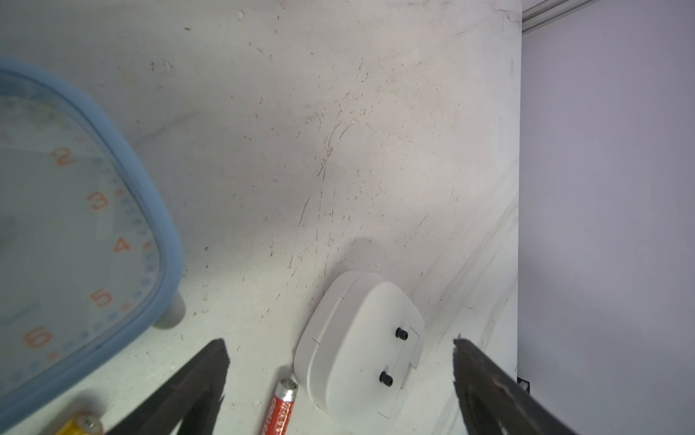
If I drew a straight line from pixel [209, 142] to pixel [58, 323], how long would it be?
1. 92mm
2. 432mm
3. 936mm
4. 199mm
1.
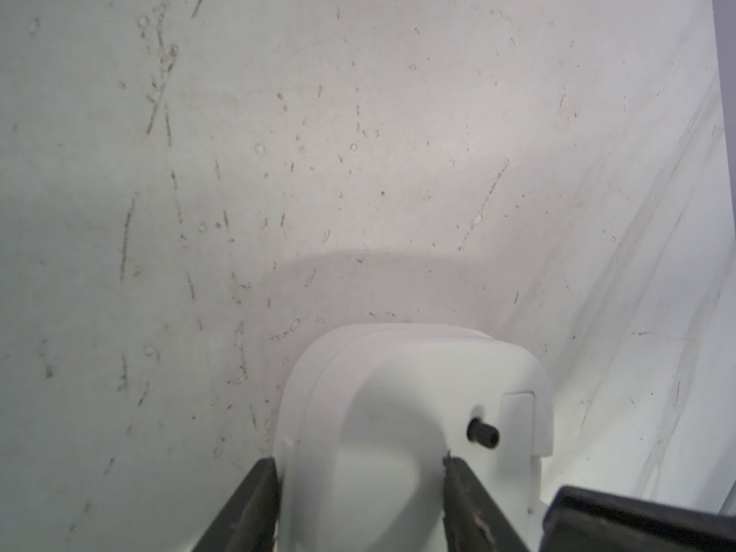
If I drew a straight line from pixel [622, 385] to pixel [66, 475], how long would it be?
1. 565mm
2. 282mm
2.
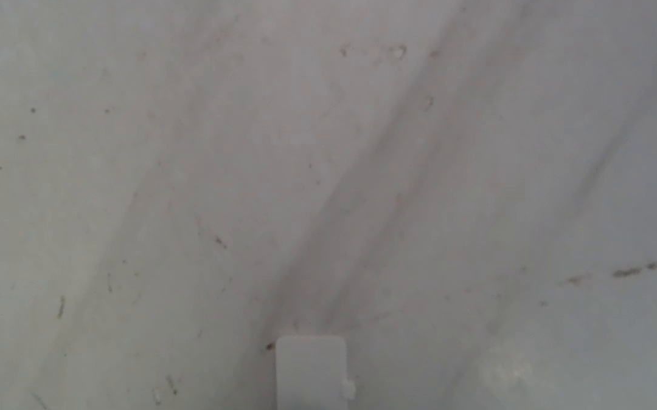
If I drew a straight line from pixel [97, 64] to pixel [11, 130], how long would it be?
28mm
